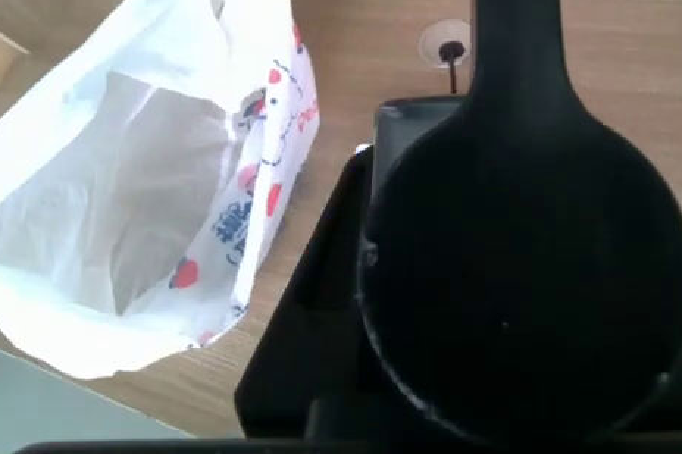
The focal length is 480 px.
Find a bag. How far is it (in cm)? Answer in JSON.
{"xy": [118, 188], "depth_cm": 47.3}
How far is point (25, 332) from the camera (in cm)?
34.3
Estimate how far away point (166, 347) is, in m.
0.339
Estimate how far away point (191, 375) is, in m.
0.390
